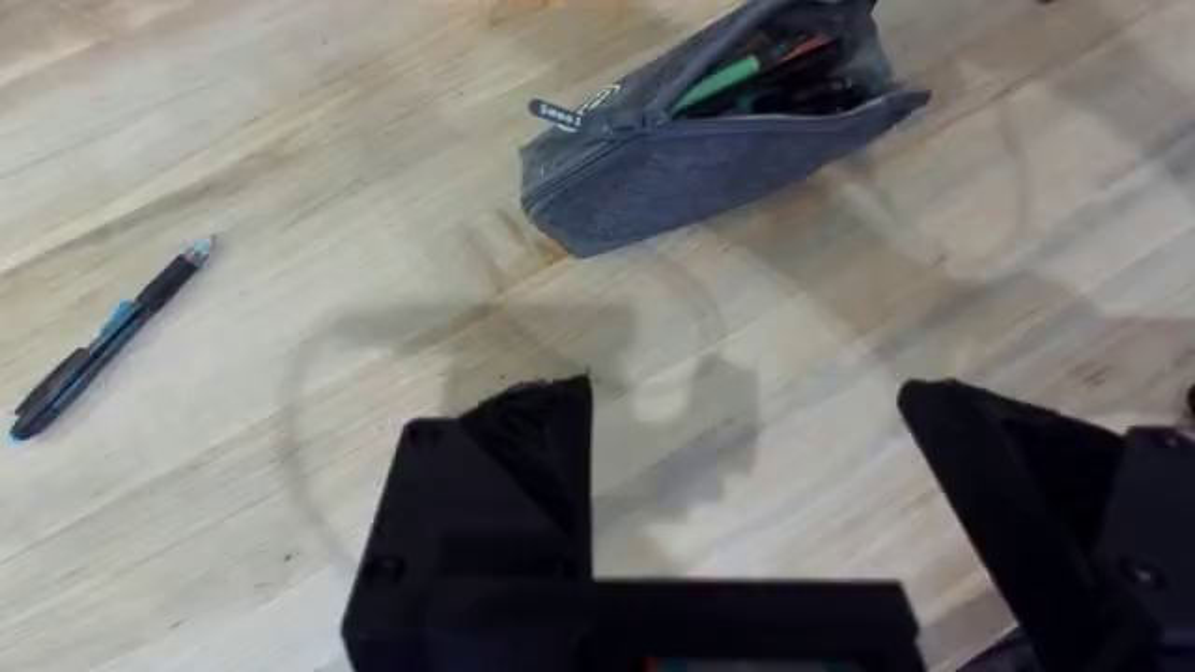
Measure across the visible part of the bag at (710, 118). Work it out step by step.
Actual size ≈ 23.9 cm
Edge pixels: (522, 205), (881, 41)
Size in pixels = √((881 - 522)² + (205 - 41)²) = 395 px
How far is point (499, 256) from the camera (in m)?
0.41
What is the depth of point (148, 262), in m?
0.38
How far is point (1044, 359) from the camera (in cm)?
46.2
